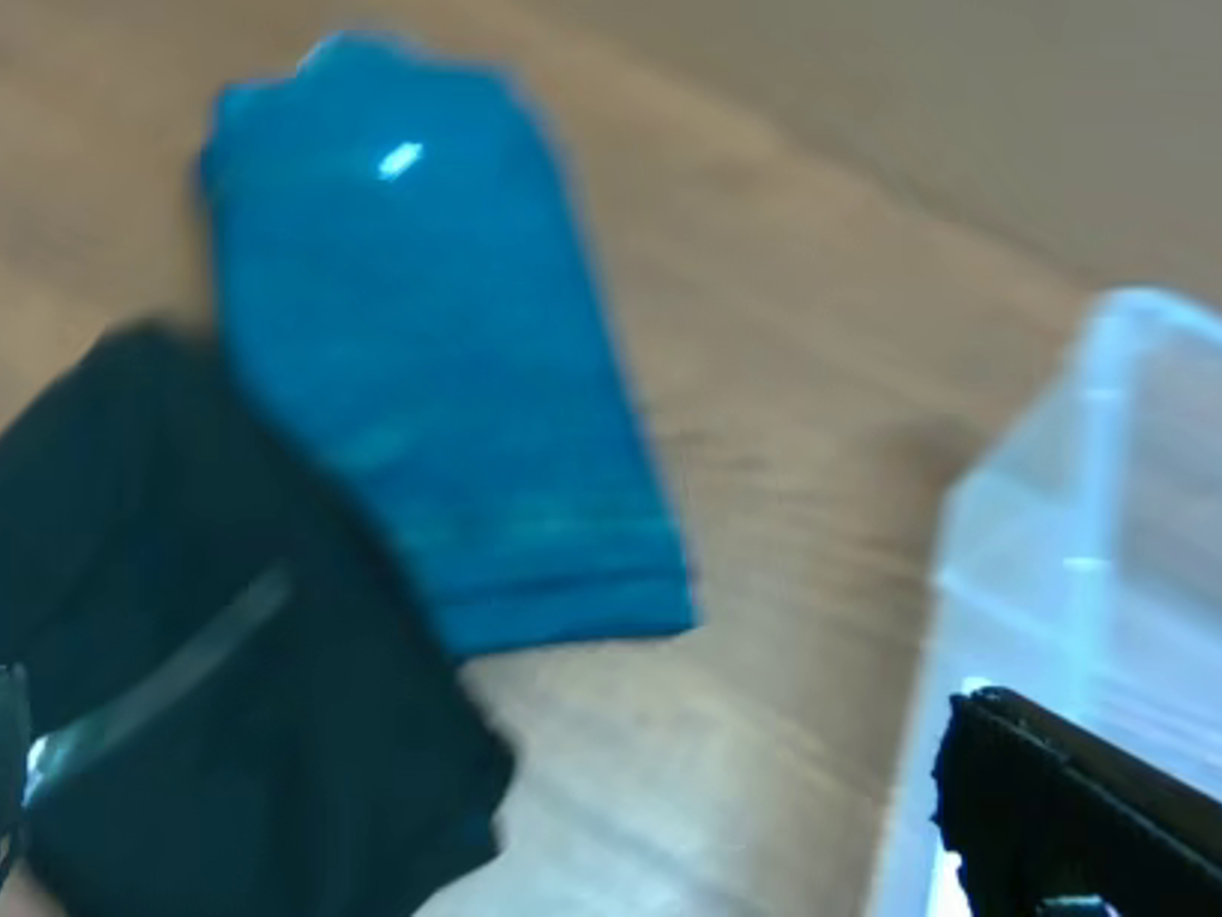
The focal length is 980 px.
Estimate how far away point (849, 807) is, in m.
0.397
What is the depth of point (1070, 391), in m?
0.409
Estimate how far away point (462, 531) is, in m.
0.384
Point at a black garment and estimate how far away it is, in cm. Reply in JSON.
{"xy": [292, 798], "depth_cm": 30.7}
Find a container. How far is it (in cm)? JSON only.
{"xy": [1190, 567], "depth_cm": 46.5}
